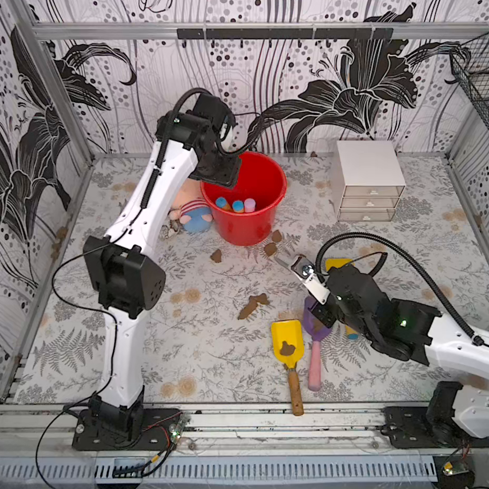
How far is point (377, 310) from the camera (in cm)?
59.3
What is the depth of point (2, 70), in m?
0.85
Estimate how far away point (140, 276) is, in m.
0.52
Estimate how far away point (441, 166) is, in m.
1.22
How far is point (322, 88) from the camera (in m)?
1.09
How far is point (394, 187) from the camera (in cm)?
101.8
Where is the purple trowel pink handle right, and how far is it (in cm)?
(315, 329), 87.4 cm
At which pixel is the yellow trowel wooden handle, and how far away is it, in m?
(288, 336), 0.863 m
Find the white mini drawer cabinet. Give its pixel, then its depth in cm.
(368, 182), 97.2 cm
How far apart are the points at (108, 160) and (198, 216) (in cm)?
43.4
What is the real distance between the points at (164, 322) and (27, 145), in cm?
54.8
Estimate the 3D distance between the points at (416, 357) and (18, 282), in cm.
87.9
